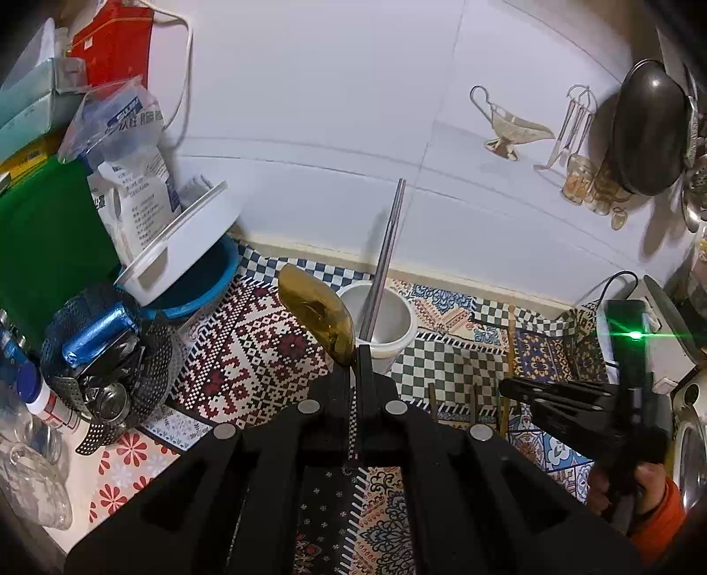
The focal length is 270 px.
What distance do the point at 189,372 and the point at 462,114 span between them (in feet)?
1.486

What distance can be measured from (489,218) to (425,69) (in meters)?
0.225

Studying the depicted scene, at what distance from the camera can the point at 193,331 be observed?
0.311 metres

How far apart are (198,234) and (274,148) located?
16.4 centimetres

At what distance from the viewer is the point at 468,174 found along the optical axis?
31.4cm

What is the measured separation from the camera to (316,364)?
318 millimetres

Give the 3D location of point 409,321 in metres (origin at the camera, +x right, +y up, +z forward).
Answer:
(0.057, -0.038, 0.274)

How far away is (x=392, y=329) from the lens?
300 mm

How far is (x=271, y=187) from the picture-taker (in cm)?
35.7

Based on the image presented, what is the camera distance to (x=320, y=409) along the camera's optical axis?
7.9 cm

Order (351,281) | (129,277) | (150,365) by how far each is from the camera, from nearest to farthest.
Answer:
(129,277)
(150,365)
(351,281)

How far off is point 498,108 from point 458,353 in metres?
0.337

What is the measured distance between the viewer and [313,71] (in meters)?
0.246

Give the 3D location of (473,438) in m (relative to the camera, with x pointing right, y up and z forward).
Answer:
(0.034, -0.044, 0.063)

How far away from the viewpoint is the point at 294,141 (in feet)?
1.017

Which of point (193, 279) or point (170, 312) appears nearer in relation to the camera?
point (170, 312)

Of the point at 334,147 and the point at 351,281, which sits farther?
the point at 351,281

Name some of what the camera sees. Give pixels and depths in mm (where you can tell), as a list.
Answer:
- green board (49,248)
- white container (177,248): 218 mm
- black steamer basket (102,367)
- dark wok (650,128)
- gold spoon (316,308): 100 mm
- blue bowl (208,283): 312 mm
